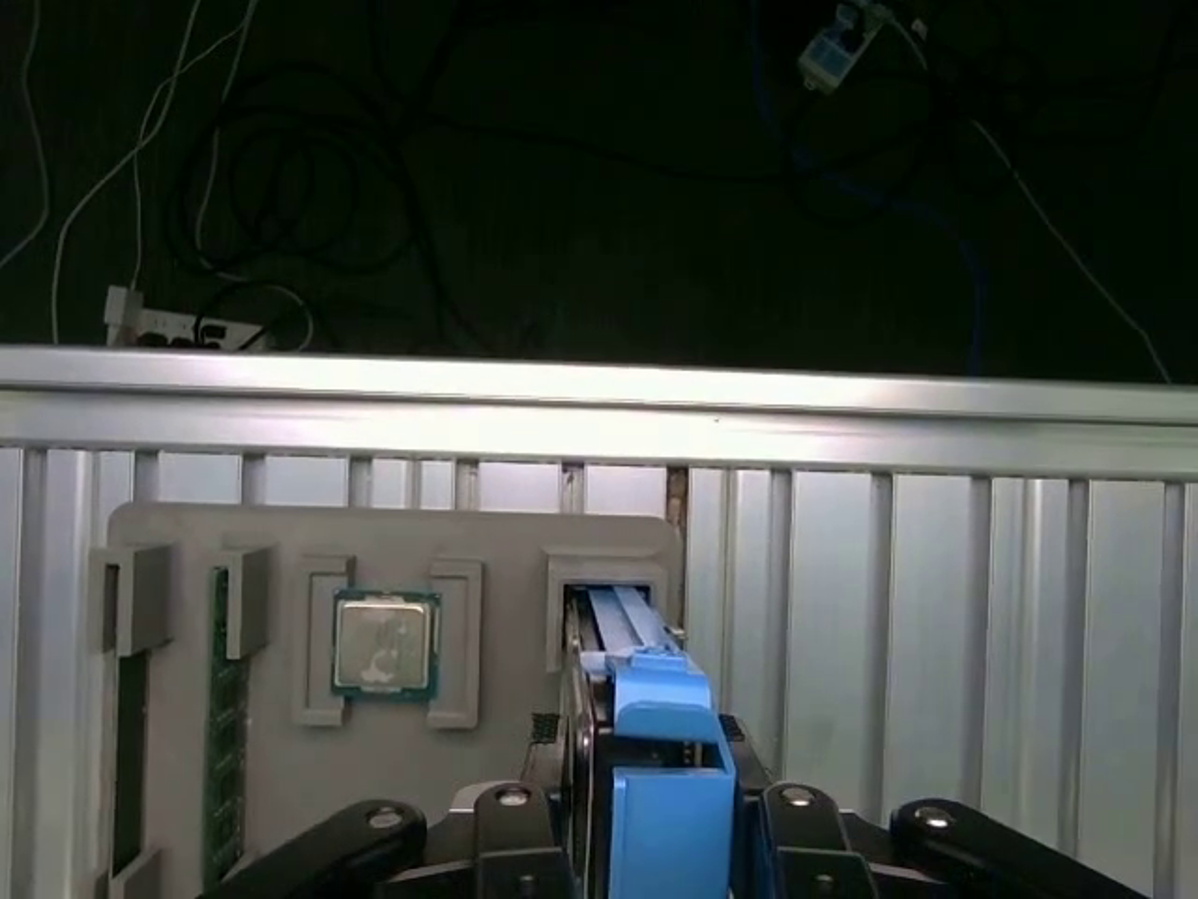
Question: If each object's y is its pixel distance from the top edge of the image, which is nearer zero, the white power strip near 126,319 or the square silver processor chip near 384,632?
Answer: the white power strip

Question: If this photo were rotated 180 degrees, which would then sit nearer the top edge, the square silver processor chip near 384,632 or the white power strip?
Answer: the square silver processor chip

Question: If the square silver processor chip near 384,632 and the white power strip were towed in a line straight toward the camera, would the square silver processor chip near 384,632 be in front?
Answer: yes

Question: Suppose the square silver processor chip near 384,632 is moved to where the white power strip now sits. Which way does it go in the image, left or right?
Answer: left

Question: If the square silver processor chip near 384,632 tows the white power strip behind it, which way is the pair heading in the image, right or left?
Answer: right

